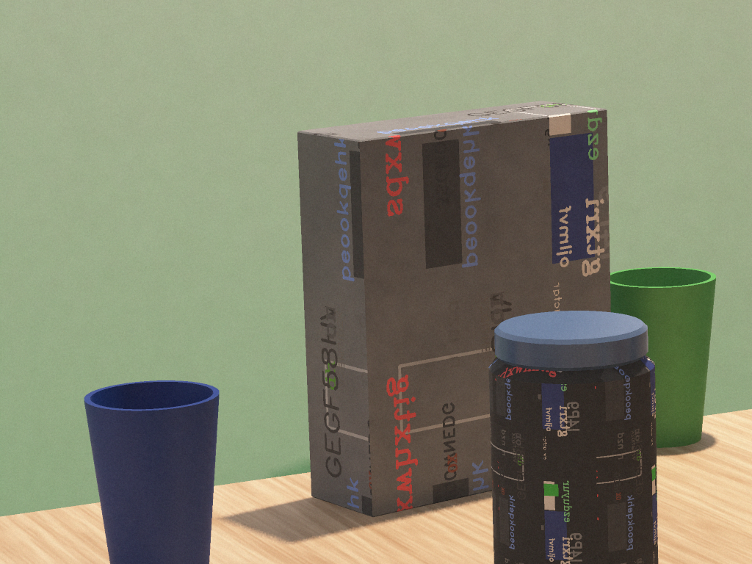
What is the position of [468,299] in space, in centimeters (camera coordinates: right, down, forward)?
(5.0, 0.9, 151.8)

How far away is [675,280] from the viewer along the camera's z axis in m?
1.660

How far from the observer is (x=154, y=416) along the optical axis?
1.336m

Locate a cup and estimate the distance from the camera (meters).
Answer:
(672, 341), 1.610 meters

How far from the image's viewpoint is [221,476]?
13.853 feet

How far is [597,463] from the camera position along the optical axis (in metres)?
1.315

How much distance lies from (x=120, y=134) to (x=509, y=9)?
1.959 ft

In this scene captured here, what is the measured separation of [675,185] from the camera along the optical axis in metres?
4.138

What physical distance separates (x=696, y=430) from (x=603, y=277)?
12.4cm

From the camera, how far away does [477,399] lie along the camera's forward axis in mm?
1531

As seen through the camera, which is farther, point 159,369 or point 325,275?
point 159,369

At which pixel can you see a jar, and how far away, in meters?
[573, 440], 1.312 meters

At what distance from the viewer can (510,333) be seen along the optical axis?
132.7 cm

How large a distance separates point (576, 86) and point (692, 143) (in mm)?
191

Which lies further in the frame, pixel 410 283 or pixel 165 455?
pixel 410 283

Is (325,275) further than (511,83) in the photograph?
No

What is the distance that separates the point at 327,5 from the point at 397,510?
2638 mm

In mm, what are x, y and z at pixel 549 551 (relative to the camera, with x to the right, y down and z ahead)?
(82, 127, 1325)

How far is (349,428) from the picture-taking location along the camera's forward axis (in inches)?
59.29
